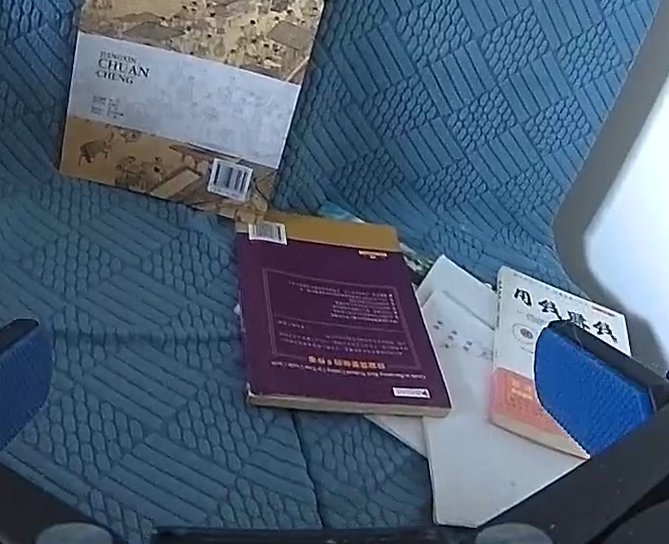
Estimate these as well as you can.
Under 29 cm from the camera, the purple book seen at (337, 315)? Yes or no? no
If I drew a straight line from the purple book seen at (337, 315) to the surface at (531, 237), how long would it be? 30.3 cm
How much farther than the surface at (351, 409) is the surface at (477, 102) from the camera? 14.0 cm
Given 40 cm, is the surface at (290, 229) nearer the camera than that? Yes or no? no
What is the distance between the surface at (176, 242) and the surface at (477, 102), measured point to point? 30.5 cm
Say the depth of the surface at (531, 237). 81.0 cm
